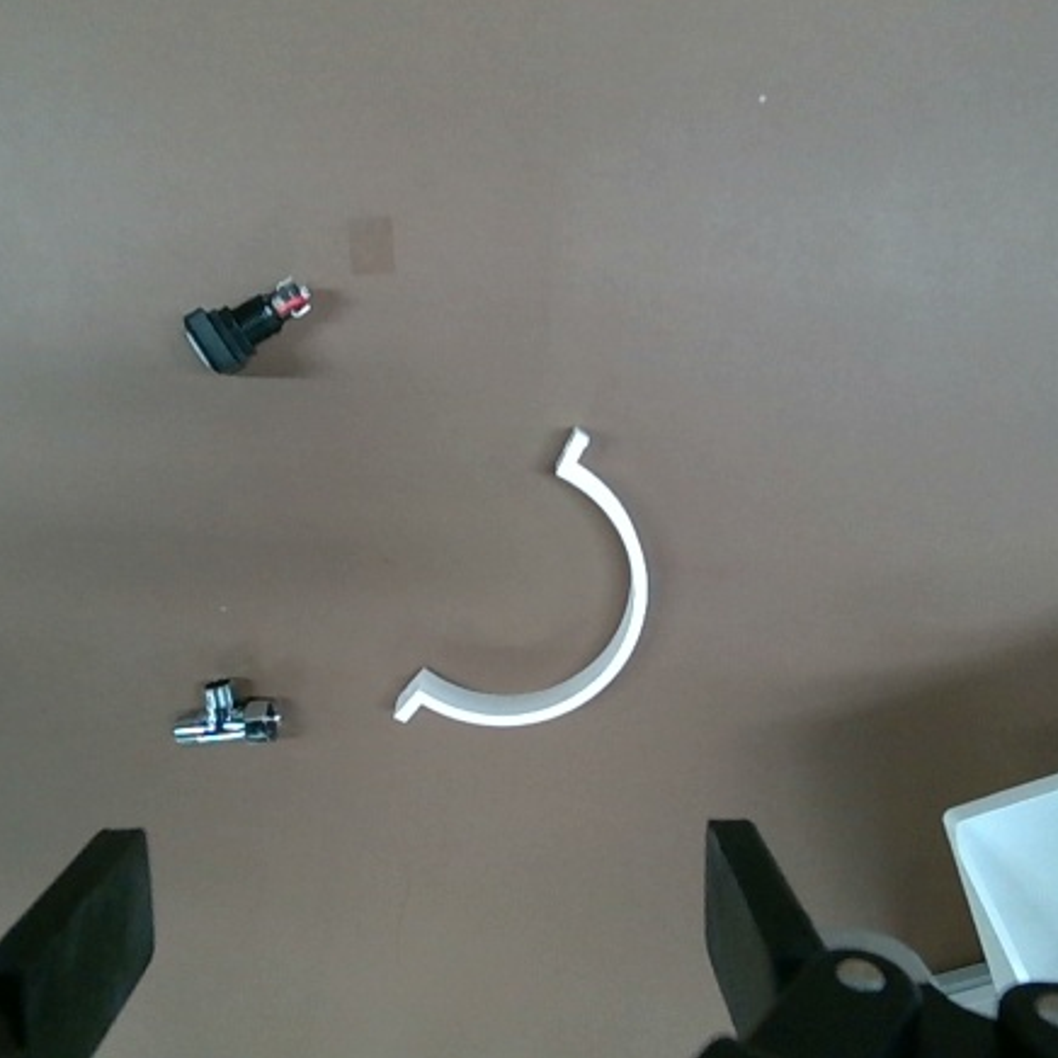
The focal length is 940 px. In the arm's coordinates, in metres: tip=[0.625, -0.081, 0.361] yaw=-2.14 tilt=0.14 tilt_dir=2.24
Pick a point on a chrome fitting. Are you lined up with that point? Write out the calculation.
Chrome fitting: pixel (224, 717)
Spot straight below the gripper: (504, 456)
Error right in the image ≈ -0.166 m
Error up in the image ≈ -0.149 m
Image right, in the arm's axes = (cos(yaw), sin(yaw)) = (cos(-2.14), sin(-2.14)) = (-0.539, -0.842)
Image up, in the arm's axes = (-sin(yaw), cos(yaw)) = (0.842, -0.539)
Move = error right × image right + error up × image up = -0.166 × (-0.539, -0.842) + (-0.149) × (0.842, -0.539) = (-0.036, 0.220) m
New position = tip + move = (0.625, -0.081) + (-0.036, 0.220) = (0.589, 0.139) m
Length of the move = √((-0.036)² + 0.220²) = 0.223 m
Lined up (within 0.02 m)? 0.223 ≥ 0.02, so no
